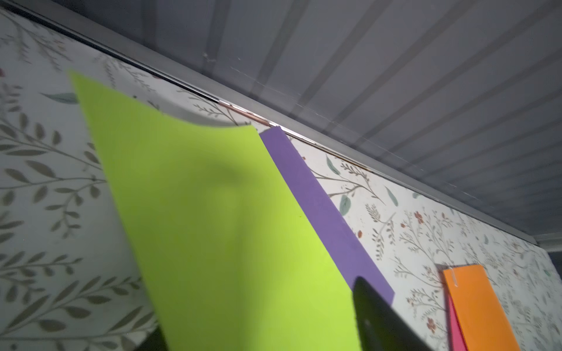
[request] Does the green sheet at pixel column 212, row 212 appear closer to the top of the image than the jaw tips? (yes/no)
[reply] yes
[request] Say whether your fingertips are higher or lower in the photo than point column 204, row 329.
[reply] higher
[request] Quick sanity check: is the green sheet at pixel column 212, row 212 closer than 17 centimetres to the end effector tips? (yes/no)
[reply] yes
